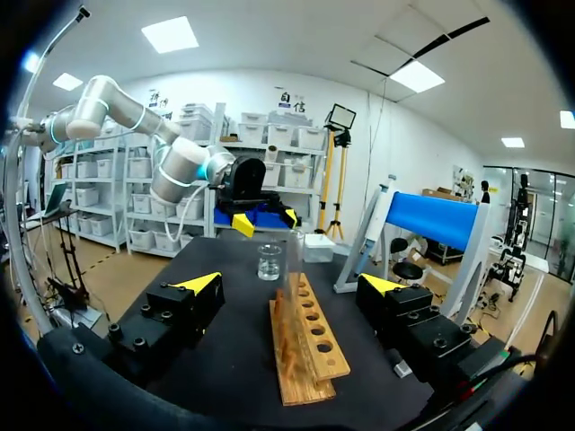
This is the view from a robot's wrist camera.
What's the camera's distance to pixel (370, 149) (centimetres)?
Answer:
256.5 centimetres
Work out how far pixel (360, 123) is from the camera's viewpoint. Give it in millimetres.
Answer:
2484 millimetres
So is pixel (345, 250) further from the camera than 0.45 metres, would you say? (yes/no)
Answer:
Yes
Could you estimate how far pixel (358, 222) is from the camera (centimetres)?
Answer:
267.4 centimetres
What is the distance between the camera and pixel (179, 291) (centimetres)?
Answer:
7.2 centimetres
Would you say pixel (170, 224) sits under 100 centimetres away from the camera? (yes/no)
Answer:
No
